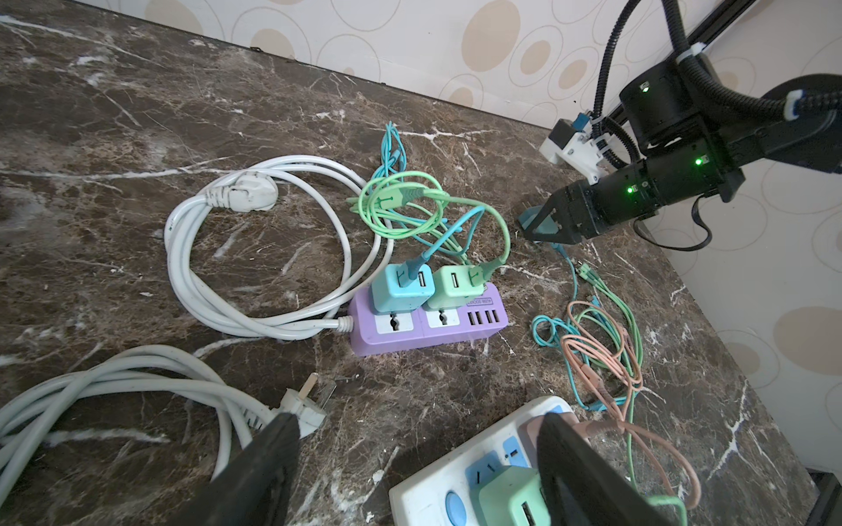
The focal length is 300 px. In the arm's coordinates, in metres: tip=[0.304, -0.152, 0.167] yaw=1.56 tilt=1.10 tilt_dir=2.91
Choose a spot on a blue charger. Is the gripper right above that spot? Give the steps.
Blue charger: pixel (400, 287)
Spot straight below the gripper: (327, 458)
Gap right in the picture ≈ 0.024 m
Gap up in the picture ≈ 0.096 m
Picture right, in the arm's axes = (cos(yaw), sin(yaw)) = (cos(1.56), sin(1.56)) = (0.011, 1.000)
Picture up, in the arm's axes = (-sin(yaw), cos(yaw)) = (-1.000, 0.011)
Move = gap right * picture right + gap up * picture up = 0.024 * (0.011, 1.000) + 0.096 * (-1.000, 0.011) = (-0.096, 0.025) m
New position = tip + move = (0.304, -0.152) + (-0.096, 0.025) = (0.208, -0.127) m
Length of the move = sqrt((-0.096)^2 + 0.025^2) = 0.099 m
Lined up (within 0.02 m)? 0.099 >= 0.02, so no
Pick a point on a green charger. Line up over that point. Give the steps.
Green charger: pixel (455, 284)
Spot straight below the gripper: (327, 458)
Gap right in the picture ≈ 0.073 m
Gap up in the picture ≈ 0.111 m
Picture right, in the arm's axes = (cos(yaw), sin(yaw)) = (cos(1.56), sin(1.56)) = (0.011, 1.000)
Picture up, in the arm's axes = (-sin(yaw), cos(yaw)) = (-1.000, 0.011)
Move = gap right * picture right + gap up * picture up = 0.073 * (0.011, 1.000) + 0.111 * (-1.000, 0.011) = (-0.110, 0.074) m
New position = tip + move = (0.304, -0.152) + (-0.110, 0.074) = (0.194, -0.078) m
Length of the move = sqrt((-0.110)^2 + 0.074^2) = 0.133 m
Lined up to begin with (within 0.02 m)? 0.133 >= 0.02, so no
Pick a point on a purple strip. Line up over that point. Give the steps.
Purple strip: pixel (410, 336)
Spot straight below the gripper: (327, 458)
Gap right in the picture ≈ 0.052 m
Gap up in the picture ≈ 0.082 m
Picture right, in the arm's axes = (cos(yaw), sin(yaw)) = (cos(1.56), sin(1.56)) = (0.011, 1.000)
Picture up, in the arm's axes = (-sin(yaw), cos(yaw)) = (-1.000, 0.011)
Move = gap right * picture right + gap up * picture up = 0.052 * (0.011, 1.000) + 0.082 * (-1.000, 0.011) = (-0.081, 0.053) m
New position = tip + move = (0.304, -0.152) + (-0.081, 0.053) = (0.223, -0.099) m
Length of the move = sqrt((-0.081)^2 + 0.053^2) = 0.097 m
Lined up to begin with (within 0.02 m)? 0.097 >= 0.02, so no
